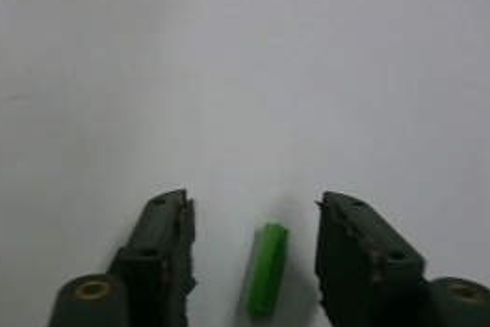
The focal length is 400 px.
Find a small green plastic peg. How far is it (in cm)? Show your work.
Location: (268, 270)
Edges: (257, 319), (278, 225)
Apparent size = √((278 - 257)² + (319 - 225)²) = 96 px
Actual size ≈ 2.6 cm
Depth = focal length · actual size / apparent size = 400 · 2.6 / 96 = 10.8 cm
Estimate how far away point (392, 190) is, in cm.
12.8
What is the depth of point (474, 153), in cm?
13.8
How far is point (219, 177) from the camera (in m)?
0.120
